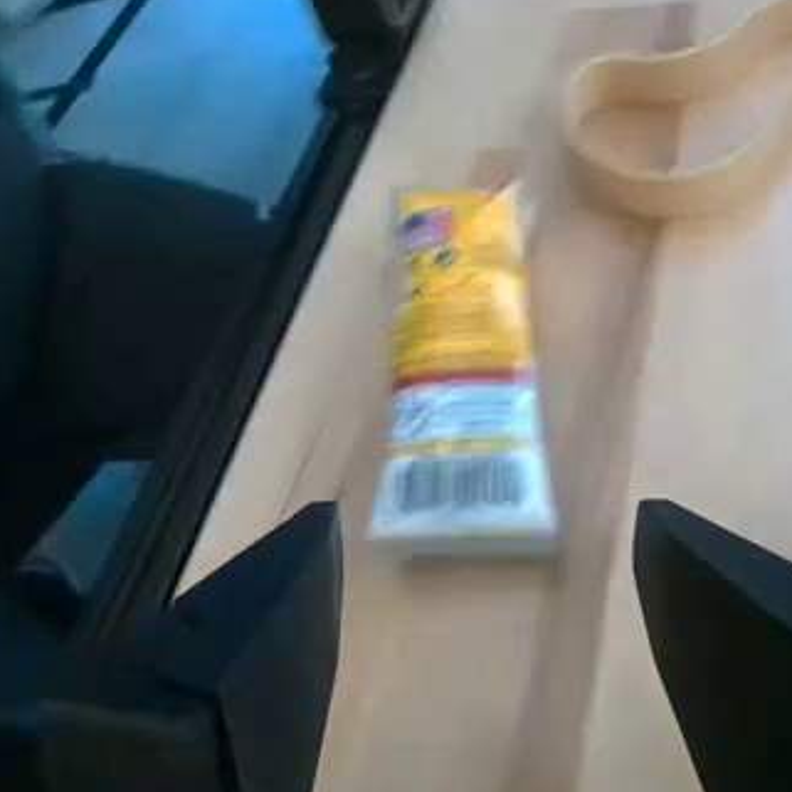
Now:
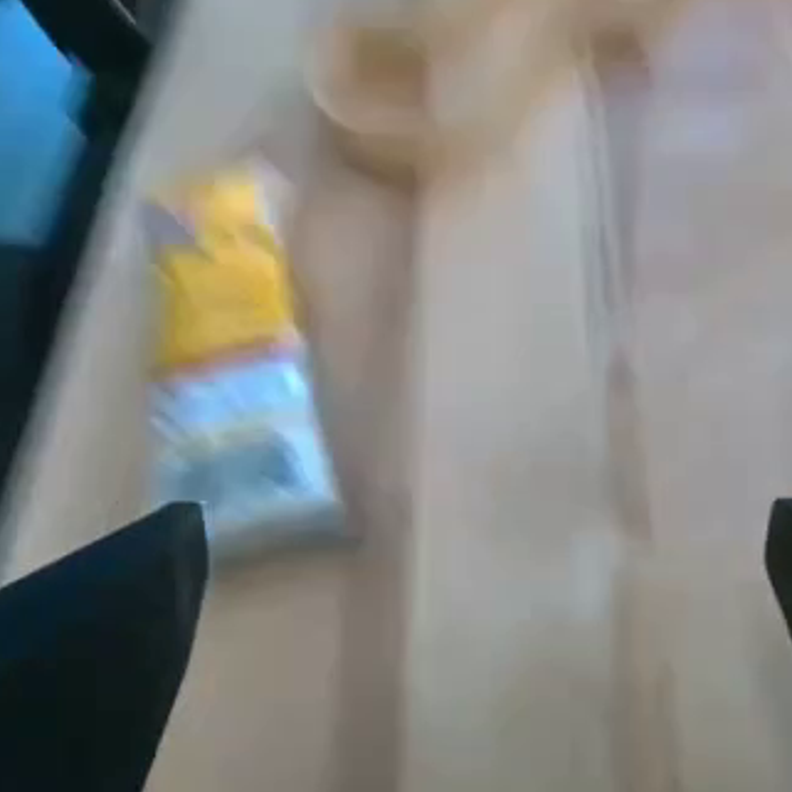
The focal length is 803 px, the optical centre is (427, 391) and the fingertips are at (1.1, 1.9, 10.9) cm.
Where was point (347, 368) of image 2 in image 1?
[567, 398]
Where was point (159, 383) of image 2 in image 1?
[391, 380]
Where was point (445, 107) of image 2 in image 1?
[695, 161]
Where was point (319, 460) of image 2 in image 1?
[540, 485]
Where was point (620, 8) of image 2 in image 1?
out of view
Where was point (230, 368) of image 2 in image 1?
[463, 380]
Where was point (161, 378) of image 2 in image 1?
[394, 375]
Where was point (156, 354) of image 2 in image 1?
[390, 350]
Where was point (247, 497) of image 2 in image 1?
[467, 506]
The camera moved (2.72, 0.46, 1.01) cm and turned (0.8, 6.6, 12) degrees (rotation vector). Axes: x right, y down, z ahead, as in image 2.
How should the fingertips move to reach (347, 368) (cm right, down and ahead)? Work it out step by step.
In image 1: (567, 398)
Lens distortion: small
Corrected for the turn = (567, 398) rotated by (-0.8, -6.6, -12) degrees = (473, 390)
Disparity in x = 473 - 347 = 126 px
Pixels from centre = 473 - 427 = 46 px
Depth = (focal length * move right - pixels from centre * move ahead) / disparity = (803 * 2.72 - 46 * 1.01) / 126 = (2184.16 - 46.46) / 126 = 2137.7 / 126 = 17.0 cm
Right of the camera = (x - centre x) * depth / focal length = (347 - 427) * 17.0 / 803 = -1.7 cm
Down from the camera = (y - centre y) * depth / focal length = (368 - 391) * 17.0 / 803 = -0.5 cm
Offset = (right, down, depth) - fingertips = (-1.7, -0.5, 17.0) - (1.1, 1.9, 10.9) = (-2.8, -2.4, 6.1) cm
Would closing now pinch that exact spot? no
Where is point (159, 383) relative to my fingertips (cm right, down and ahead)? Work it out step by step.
In image 1: (391, 380)
Lens distortion: small
Corrected for the turn = (391, 380) rotated by (-0.8, -6.6, -12) degrees = (298, 409)
Disparity in x = 298 - 159 = 139 px
Pixels from centre = 298 - 427 = -129 px
Depth = (focal length * move right - pixels from centre * move ahead) / disparity = (803 * 2.72 - (-129) * 1.01) / 139 = (2184.16 - (-130.29)) / 139 = 2314.45 / 139 = 16.7 cm
Right of the camera = (x - centre x) * depth / focal length = (159 - 427) * 16.7 / 803 = -5.6 cm
Down from the camera = (y - centre y) * depth / focal length = (383 - 391) * 16.7 / 803 = -0.2 cm
Offset = (right, down, depth) - fingertips = (-5.6, -0.2, 16.7) - (1.1, 1.9, 10.9) = (-6.7, -2.1, 5.8) cm
Would closing now pinch that exact spot? no
